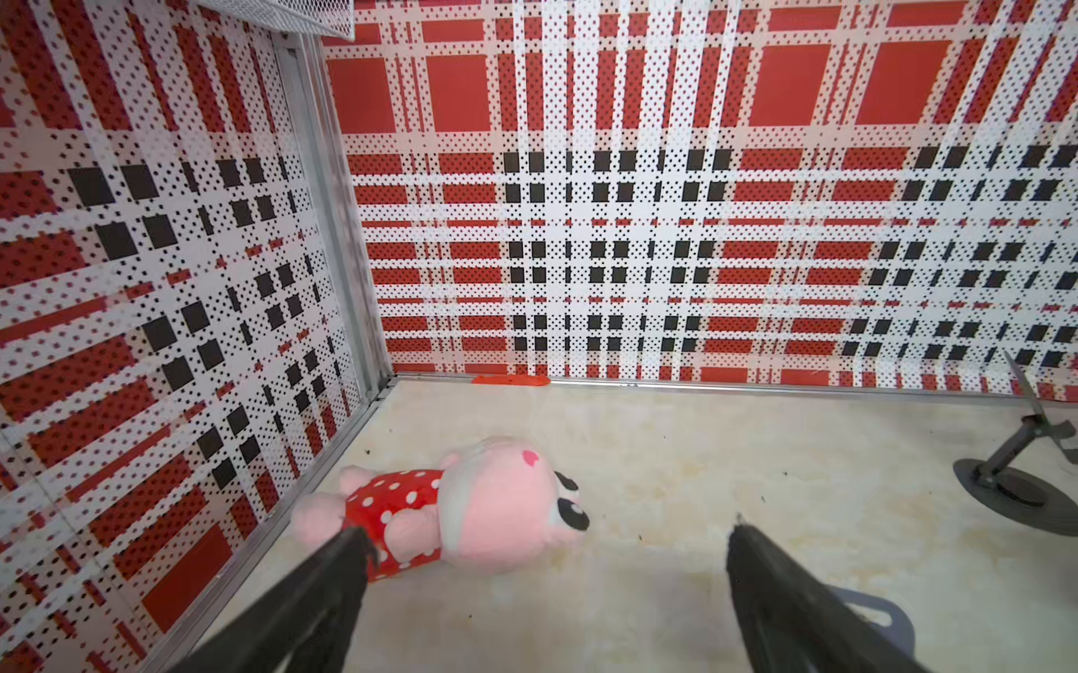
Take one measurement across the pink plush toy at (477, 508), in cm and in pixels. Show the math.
Actual span ~ 20.6 cm
Endpoints: (304, 543), (577, 488)
Span in pixels = sqrt((577 - 304)**2 + (543 - 488)**2) = 278 px
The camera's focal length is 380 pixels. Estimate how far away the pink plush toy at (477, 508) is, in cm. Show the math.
Depth = focal length * actual span / span in pixels = 380 * 20.6 / 278 = 28.2 cm
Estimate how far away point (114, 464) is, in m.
0.272
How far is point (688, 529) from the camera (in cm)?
33.2
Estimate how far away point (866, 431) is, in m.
0.439
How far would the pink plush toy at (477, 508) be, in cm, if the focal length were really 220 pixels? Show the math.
Depth = focal length * actual span / span in pixels = 220 * 20.6 / 278 = 16.3 cm
